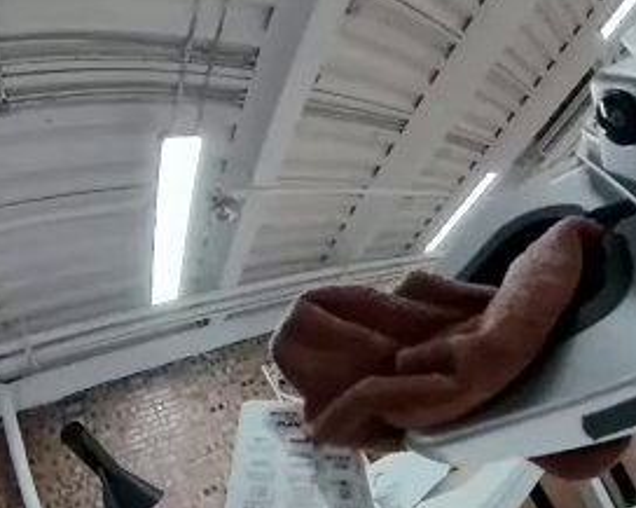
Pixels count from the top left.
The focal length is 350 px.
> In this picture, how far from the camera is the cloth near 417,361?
About 9.2 centimetres.
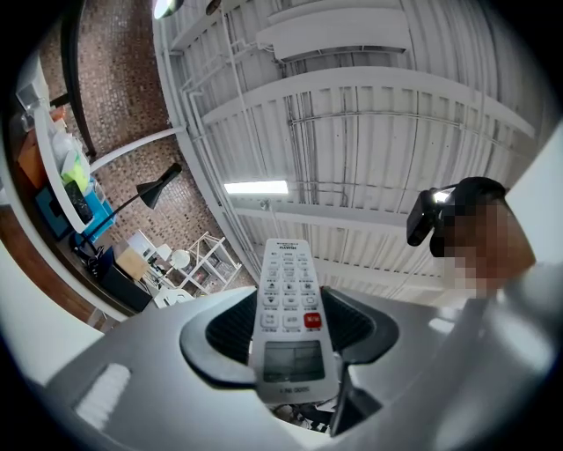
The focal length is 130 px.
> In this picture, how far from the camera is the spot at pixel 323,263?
About 317.6 centimetres.
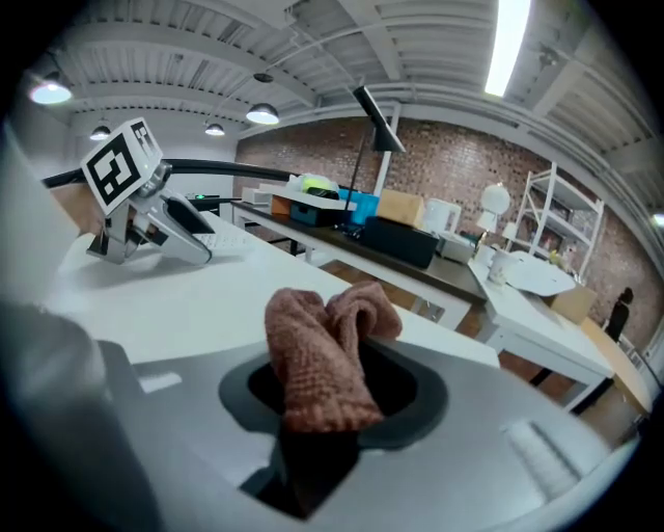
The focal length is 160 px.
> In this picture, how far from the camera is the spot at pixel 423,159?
About 189.7 centimetres.
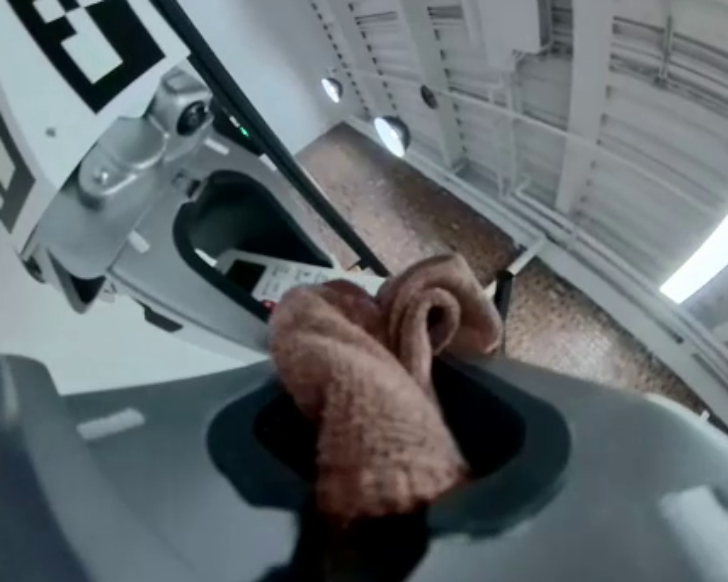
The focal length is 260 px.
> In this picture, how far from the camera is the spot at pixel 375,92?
About 395.8 centimetres.
